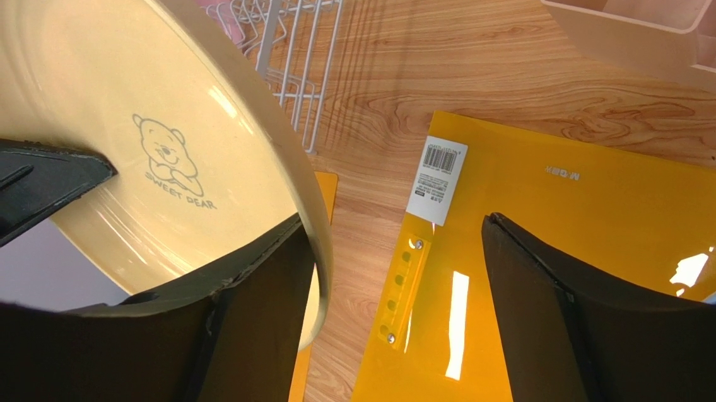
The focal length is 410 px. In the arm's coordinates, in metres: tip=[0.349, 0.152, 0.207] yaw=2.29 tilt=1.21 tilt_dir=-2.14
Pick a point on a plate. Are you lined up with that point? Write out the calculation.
Plate: pixel (142, 137)
Where the gripper would land if it went straight down: (396, 220)
Gap right in the image ~ -0.096 m
Gap up in the image ~ 0.038 m
Image right, in the arm's axes = (cos(yaw), sin(yaw)) = (cos(2.29), sin(2.29)) = (-0.659, 0.752)
Image up, in the arm's axes = (-sin(yaw), cos(yaw)) = (-0.752, -0.659)
Move = gap right * image right + gap up * image up = -0.096 * (-0.659, 0.752) + 0.038 * (-0.752, -0.659) = (0.035, -0.097) m
Target = tip + move = (0.349, 0.152) + (0.035, -0.097) = (0.384, 0.055) m
Distance to move = sqrt(0.035**2 + (-0.097)**2) = 0.103 m
Lined up (within 0.02 m)? 0.103 >= 0.02, so no
